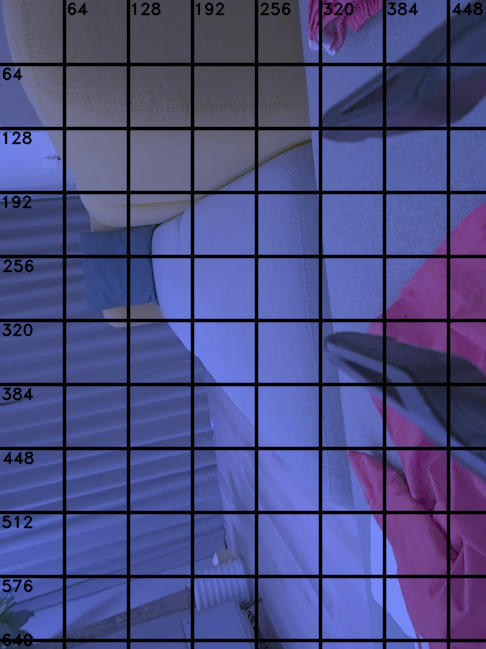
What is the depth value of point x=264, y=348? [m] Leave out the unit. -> 0.83
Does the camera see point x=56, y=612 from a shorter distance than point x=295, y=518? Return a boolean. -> false
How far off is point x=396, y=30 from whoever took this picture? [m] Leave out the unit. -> 0.29
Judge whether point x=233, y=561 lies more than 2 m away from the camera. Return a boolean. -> true
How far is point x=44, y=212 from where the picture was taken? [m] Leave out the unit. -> 3.56
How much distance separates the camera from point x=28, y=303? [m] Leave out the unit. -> 3.63
